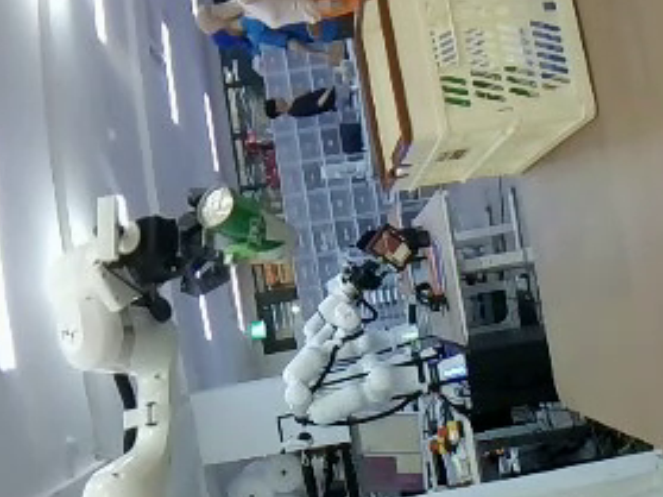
<question>For this image, determine the depth of the spot at column 402, row 36. Report lengths in mm.</question>
<answer>838</answer>
<question>What depth does the camera see the spot at column 317, row 191 at, in mm?</question>
<answer>4980</answer>
<question>the spot at column 564, row 86 vs the spot at column 607, row 334, which is further away</question>
<answer>spot at column 607, row 334</answer>
<question>The spot at column 317, row 191 and the spot at column 607, row 334: distance, in mm?</question>
<answer>3945</answer>
<question>Estimate, in the real 3D scene, the distance from the spot at column 402, row 36 to the spot at column 564, row 86. Report lengths in mm.</question>
<answer>169</answer>
